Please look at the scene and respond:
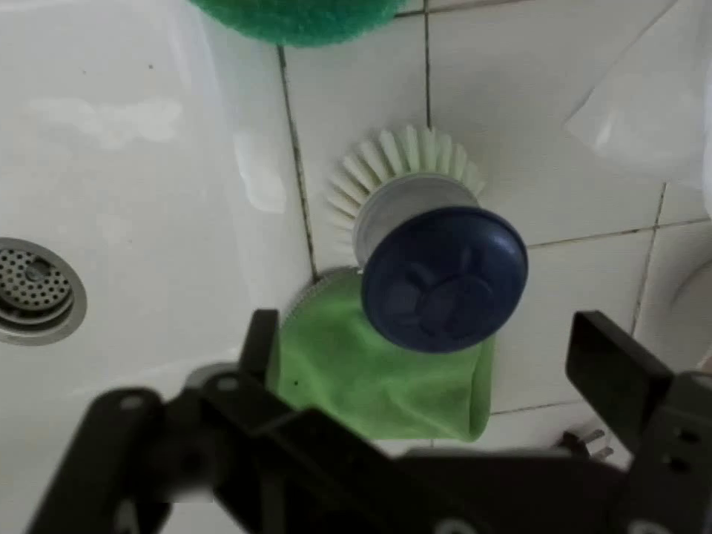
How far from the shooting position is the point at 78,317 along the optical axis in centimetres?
48.1

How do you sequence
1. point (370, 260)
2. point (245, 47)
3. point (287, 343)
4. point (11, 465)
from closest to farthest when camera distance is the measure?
point (370, 260) → point (245, 47) → point (287, 343) → point (11, 465)

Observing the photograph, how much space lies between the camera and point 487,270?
177 millimetres

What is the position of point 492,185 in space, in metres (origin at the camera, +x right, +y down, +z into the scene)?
(0.061, -0.037, 0.249)

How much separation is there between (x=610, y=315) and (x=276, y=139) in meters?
0.20

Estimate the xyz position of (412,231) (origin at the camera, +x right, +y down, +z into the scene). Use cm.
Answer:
(1.8, -1.1, 17.4)

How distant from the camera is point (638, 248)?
27.9cm

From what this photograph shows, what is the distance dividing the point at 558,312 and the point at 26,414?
49.9 centimetres

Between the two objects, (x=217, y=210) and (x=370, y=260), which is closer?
(x=370, y=260)

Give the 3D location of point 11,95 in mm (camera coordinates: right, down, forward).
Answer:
(-248, -124, 378)

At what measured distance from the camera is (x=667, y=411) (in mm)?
102

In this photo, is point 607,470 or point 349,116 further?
point 349,116

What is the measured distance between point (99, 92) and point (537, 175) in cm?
31.2

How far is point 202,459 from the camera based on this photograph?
113 millimetres

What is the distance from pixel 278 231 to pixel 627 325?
0.647 feet

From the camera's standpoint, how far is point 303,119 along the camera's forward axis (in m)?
0.22

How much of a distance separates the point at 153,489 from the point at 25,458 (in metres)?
0.54

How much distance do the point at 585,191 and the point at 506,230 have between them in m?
0.10

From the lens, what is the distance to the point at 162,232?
17.62 inches

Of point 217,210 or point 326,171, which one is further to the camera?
point 217,210

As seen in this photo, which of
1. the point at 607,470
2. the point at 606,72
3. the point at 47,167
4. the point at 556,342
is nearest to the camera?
the point at 607,470

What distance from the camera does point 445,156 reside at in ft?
0.75

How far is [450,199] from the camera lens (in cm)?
19.0
